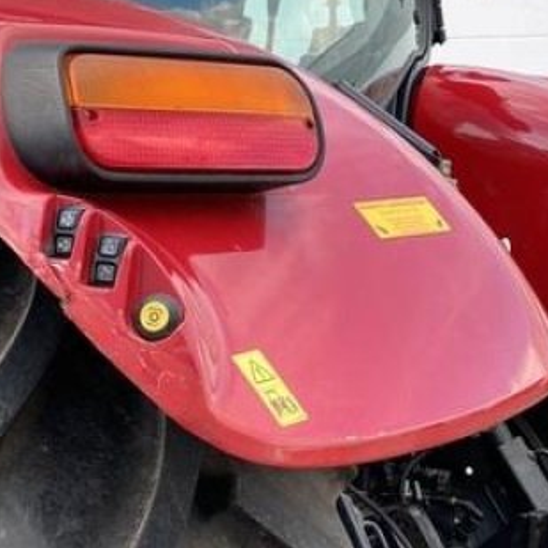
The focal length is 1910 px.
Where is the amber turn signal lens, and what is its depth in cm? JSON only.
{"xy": [190, 116], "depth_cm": 183.6}
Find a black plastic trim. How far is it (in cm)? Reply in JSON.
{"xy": [62, 146], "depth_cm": 177.7}
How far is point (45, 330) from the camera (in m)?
1.90
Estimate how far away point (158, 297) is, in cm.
174.7
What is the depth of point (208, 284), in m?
1.77
